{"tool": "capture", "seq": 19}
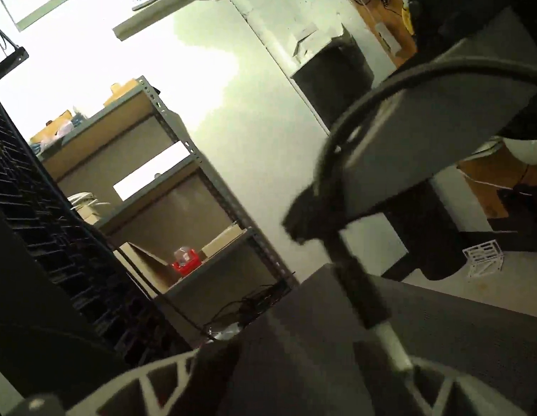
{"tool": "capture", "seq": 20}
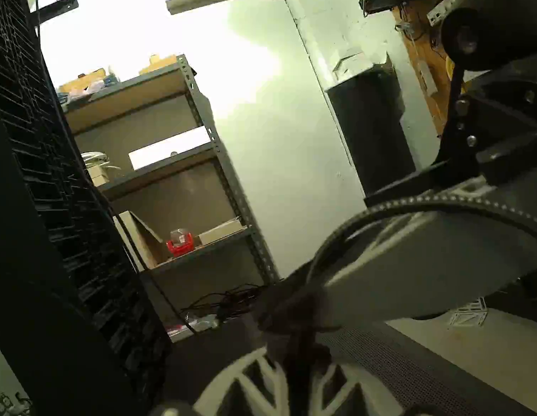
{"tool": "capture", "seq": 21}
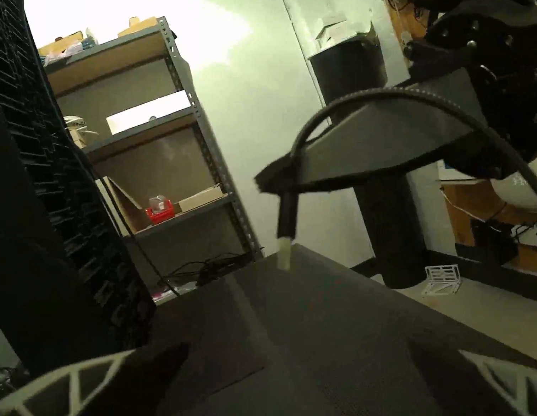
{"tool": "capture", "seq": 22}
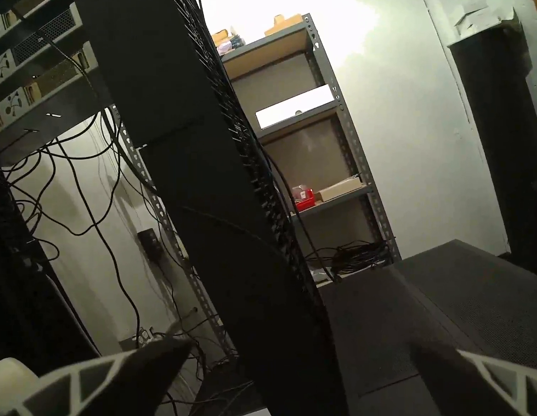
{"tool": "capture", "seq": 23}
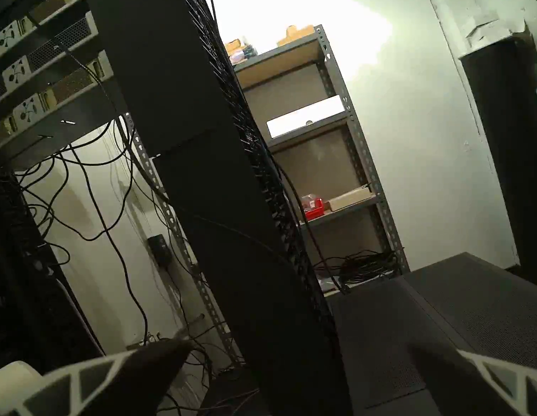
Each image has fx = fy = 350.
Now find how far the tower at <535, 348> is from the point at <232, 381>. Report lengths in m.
1.21 m
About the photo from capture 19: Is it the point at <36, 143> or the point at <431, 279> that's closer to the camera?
the point at <36, 143>
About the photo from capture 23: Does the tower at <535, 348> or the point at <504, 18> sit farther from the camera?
the point at <504, 18>
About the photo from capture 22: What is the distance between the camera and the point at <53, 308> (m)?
0.88 m
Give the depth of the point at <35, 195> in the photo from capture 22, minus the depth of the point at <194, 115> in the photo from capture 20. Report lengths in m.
-0.64 m
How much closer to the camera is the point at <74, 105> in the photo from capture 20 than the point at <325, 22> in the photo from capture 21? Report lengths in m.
0.21 m
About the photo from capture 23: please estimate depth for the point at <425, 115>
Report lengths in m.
1.72 m
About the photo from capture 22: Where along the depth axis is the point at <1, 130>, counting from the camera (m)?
0.67 m
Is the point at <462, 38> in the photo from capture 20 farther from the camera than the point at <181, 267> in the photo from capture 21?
no
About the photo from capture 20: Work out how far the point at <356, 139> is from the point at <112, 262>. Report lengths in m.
1.31 m
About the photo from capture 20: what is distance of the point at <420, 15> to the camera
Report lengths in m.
1.21 m
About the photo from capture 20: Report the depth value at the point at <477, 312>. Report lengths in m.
1.46 m
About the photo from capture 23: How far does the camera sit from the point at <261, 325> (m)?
0.54 m
